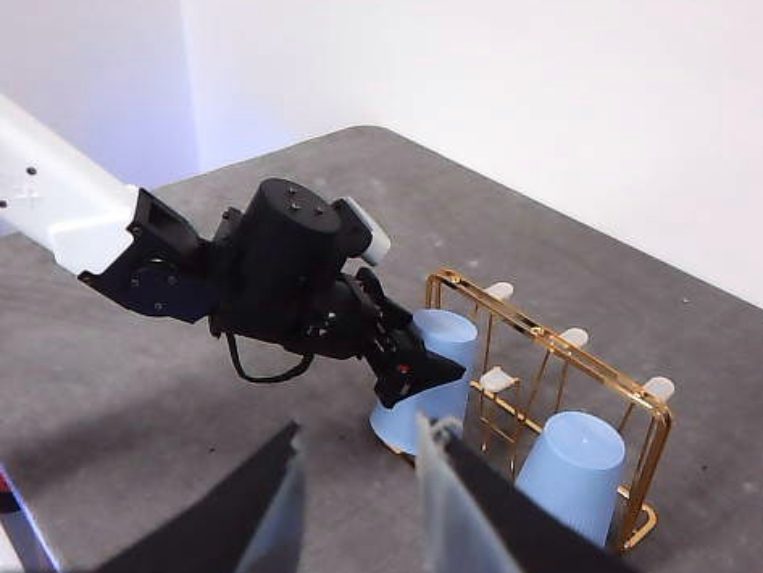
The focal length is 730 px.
**Question:** Would a 50 cm advance of the TCP along its approach vector fall short of the pale blue ribbed cup at column 571, row 470?
**Answer:** no

**Question:** Which way, and how far, should the hand shift sideways to be centered on the pale blue ribbed cup at column 571, row 470?
**Answer:** 13.1 cm to the right

